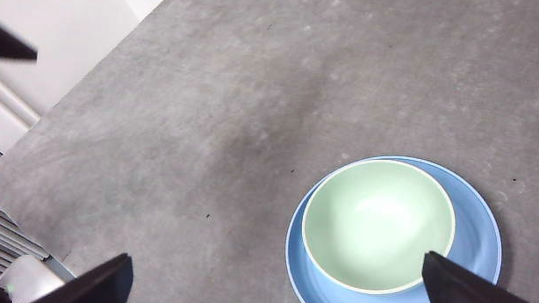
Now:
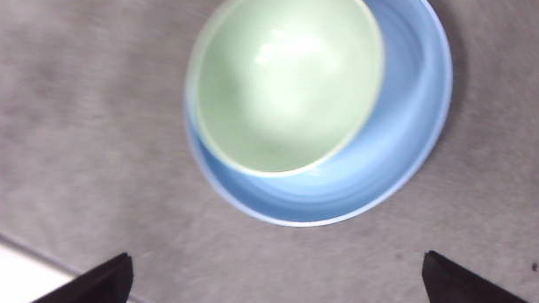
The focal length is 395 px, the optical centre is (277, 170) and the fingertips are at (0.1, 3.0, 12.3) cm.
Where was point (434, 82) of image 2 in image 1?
[486, 266]
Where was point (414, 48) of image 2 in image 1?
[474, 239]
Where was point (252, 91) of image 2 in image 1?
[341, 229]
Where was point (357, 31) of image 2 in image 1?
[437, 214]
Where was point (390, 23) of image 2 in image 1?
[457, 216]
